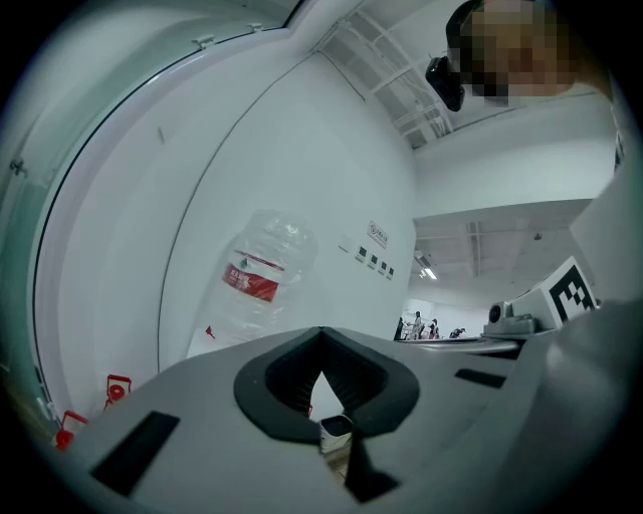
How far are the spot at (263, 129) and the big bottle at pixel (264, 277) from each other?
roughly 70.7 centimeters
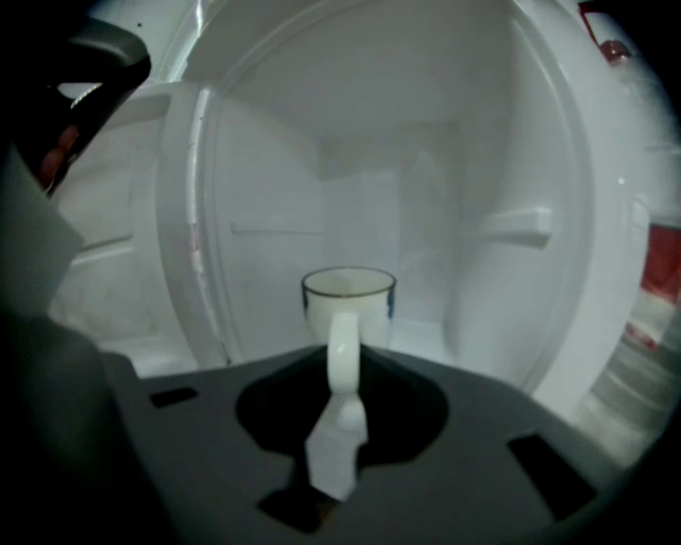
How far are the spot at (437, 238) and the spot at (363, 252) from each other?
roughly 10.4 centimeters
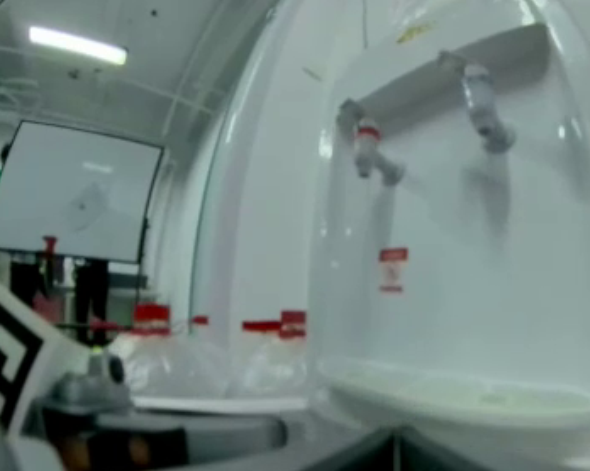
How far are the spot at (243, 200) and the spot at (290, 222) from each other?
roughly 14.6 centimeters
